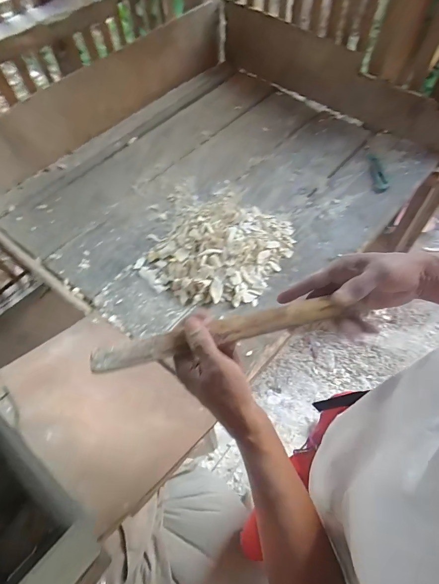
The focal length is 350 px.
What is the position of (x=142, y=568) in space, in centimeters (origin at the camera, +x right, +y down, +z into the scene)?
(-15.5, 55.9, 70.9)

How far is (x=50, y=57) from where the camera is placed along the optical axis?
0.919 meters

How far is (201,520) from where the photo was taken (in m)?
0.826

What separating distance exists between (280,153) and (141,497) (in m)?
0.775

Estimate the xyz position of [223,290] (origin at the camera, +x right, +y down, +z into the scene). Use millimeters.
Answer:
(7, -3, 659)

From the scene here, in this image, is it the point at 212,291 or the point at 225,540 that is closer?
the point at 212,291

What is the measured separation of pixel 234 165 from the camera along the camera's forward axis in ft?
2.887

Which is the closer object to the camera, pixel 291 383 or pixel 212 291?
pixel 212 291

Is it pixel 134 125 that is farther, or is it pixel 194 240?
pixel 134 125

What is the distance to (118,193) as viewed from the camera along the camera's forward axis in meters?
0.895

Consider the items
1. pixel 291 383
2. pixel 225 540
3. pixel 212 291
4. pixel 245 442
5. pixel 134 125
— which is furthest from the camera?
pixel 291 383

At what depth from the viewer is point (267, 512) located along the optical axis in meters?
0.344

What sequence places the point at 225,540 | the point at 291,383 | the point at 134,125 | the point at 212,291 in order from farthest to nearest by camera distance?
the point at 291,383 > the point at 134,125 > the point at 225,540 > the point at 212,291

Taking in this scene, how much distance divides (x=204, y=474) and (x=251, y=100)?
1.067m

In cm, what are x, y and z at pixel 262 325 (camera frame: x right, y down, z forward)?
(4.8, 3.8, 39.5)

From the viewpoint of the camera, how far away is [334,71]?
36.04 inches

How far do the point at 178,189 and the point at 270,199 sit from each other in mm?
224

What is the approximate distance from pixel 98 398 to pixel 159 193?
50.7 cm

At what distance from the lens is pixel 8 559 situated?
1.510ft

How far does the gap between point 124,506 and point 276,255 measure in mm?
491

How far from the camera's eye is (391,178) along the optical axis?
32.01 inches

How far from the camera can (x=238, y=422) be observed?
358 mm

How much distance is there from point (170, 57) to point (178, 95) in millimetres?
145
